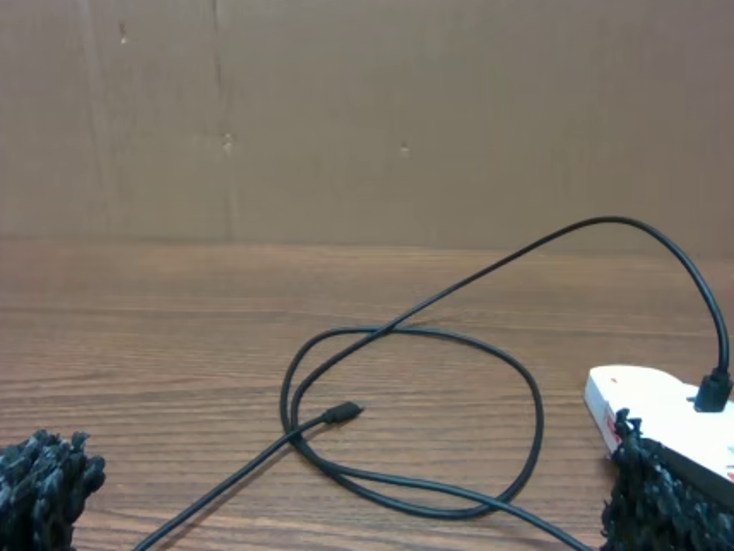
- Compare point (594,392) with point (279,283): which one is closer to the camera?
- Point (594,392)
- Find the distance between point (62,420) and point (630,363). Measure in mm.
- 421 millimetres
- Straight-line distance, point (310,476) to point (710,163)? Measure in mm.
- 526 millimetres
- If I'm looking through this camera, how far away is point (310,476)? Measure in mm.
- 334 millimetres
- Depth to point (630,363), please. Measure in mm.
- 442 millimetres
